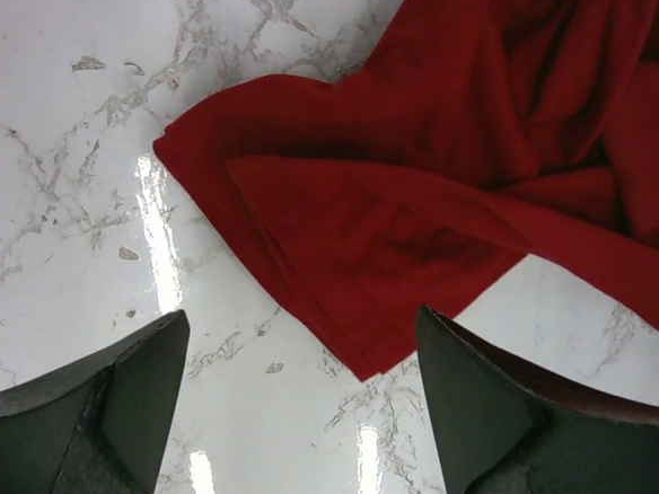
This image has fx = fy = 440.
Prompt: Suppose the lens faces south horizontally: is the marble at (x=73, y=241) more to the east or west of the image centre?
Response: east

Prompt: Is the marble at (x=73, y=241) in the direction the gripper goes when it moves right in the camera image?
Response: no

